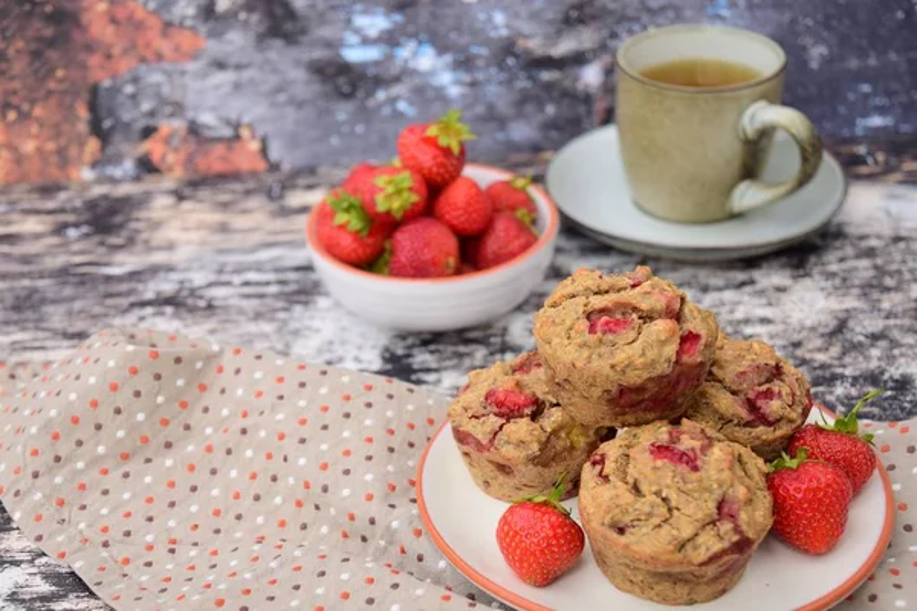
Operator: Quick one: is the red strawberry at [809, 501] under 7 cm wide?
Robot: yes
Operator: check: width of the bowl of strawberry at [431, 235] < 5 cm?
Robot: no
Operator: Measure the width of the white ceramic bowl at [440, 292] from the image. (Unit: cm)
Robot: about 10.4 cm
Operator: Say the depth of the white ceramic bowl at [440, 292]. (Unit: cm)
Robot: about 77.0 cm
Operator: How long is the white plate at [650, 235] from one end to the other? (Unit: cm)
Robot: about 14.6 cm
Operator: Say which is more distant from the camera: the strawberry muffin at [674, 510] or the white plate at [650, 235].
Robot: the white plate
